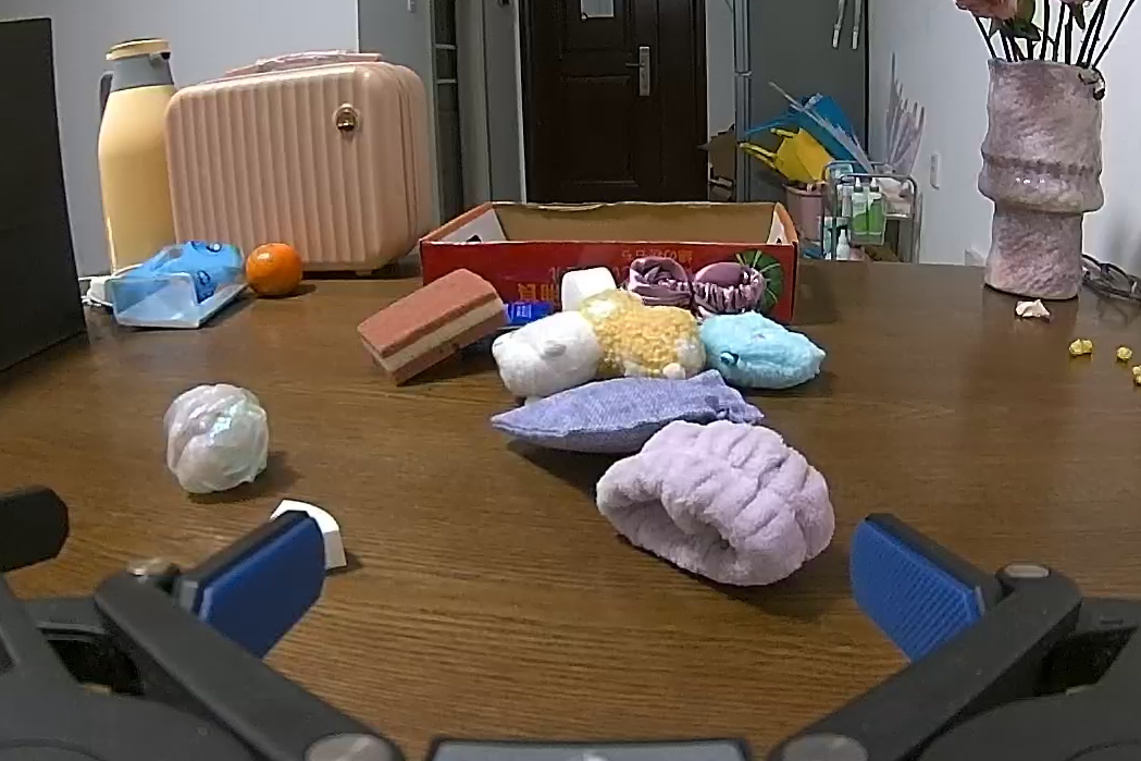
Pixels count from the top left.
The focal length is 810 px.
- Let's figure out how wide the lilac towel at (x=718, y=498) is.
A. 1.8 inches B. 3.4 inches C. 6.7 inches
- B
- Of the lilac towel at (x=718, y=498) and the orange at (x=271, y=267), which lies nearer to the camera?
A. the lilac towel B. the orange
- A
